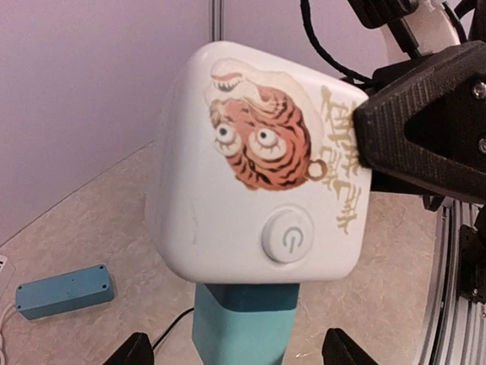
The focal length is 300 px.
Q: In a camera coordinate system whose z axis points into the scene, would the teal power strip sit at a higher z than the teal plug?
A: Yes.
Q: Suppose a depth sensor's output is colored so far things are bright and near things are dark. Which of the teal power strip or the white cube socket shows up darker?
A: The white cube socket.
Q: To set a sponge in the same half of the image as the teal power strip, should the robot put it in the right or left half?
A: Left.
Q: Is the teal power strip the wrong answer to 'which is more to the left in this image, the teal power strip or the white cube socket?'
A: No.
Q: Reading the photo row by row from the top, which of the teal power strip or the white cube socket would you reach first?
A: The white cube socket.
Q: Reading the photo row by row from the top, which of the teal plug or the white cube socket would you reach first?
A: The white cube socket.
